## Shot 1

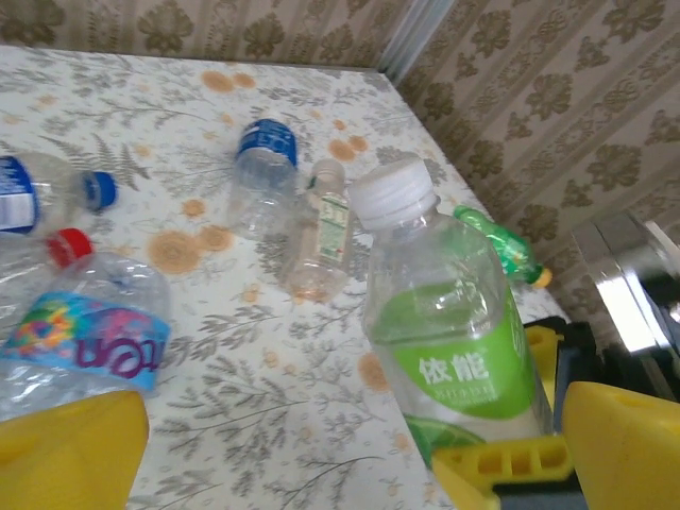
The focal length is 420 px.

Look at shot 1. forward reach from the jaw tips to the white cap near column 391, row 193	78 millimeters.
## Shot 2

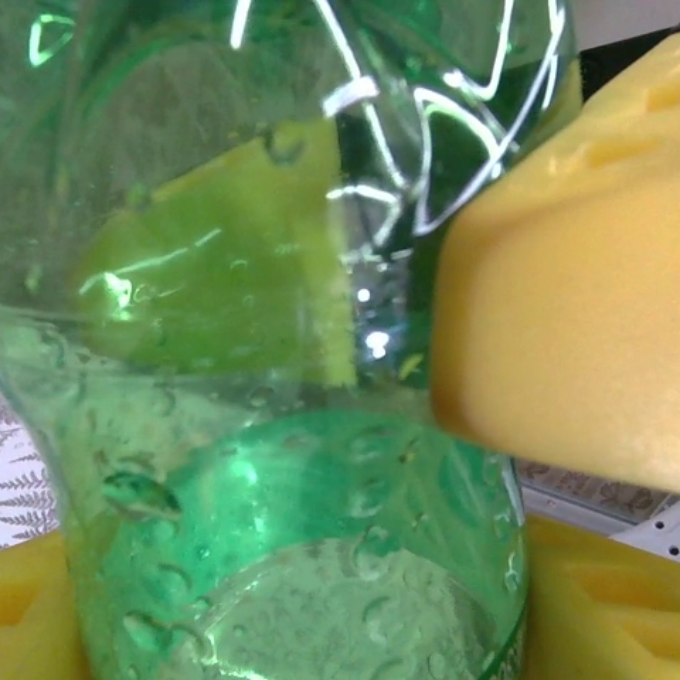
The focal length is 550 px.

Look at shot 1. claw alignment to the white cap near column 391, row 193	16 millimeters to the right, 26 millimeters up.
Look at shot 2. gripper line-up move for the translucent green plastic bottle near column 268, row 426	5 millimeters to the left, 41 millimeters up.
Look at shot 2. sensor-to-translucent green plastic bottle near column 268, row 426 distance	54 millimeters.
